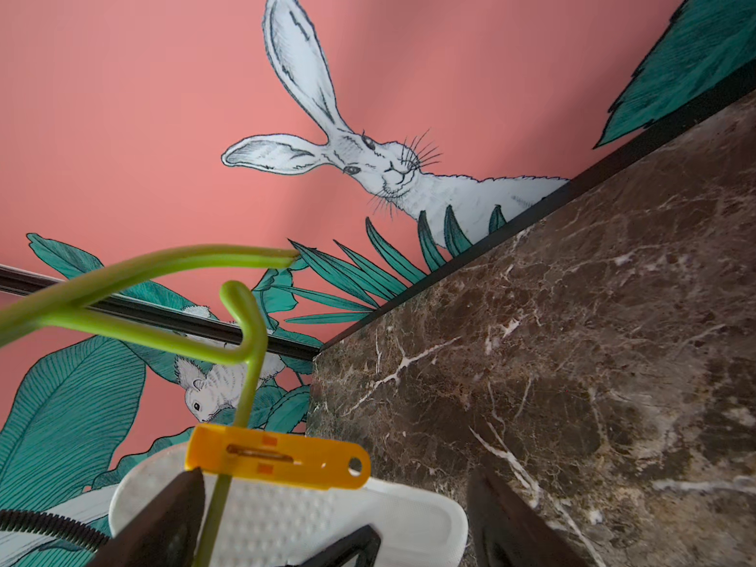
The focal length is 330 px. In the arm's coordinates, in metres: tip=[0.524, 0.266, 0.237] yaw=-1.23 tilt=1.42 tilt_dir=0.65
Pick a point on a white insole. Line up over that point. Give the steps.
White insole: at (289, 524)
Where the gripper would land: (721, 550)
Error right in the picture ≈ -0.118 m
Error up in the picture ≈ 0.014 m
Picture right, in the arm's axes = (cos(yaw), sin(yaw)) = (cos(-1.23), sin(-1.23)) = (0.334, -0.942)
Picture up, in the arm's axes = (-sin(yaw), cos(yaw)) = (0.942, 0.334)
Move = error right × picture right + error up × picture up = -0.118 × (0.334, -0.942) + 0.014 × (0.942, 0.334) = (-0.026, 0.116) m
Goal = tip + move = (0.524, 0.266) + (-0.026, 0.116) = (0.498, 0.382) m
Length of the move = √((-0.026)² + 0.116²) = 0.119 m
Already lined up (within 0.02 m)? 0.119 ≥ 0.02, so no
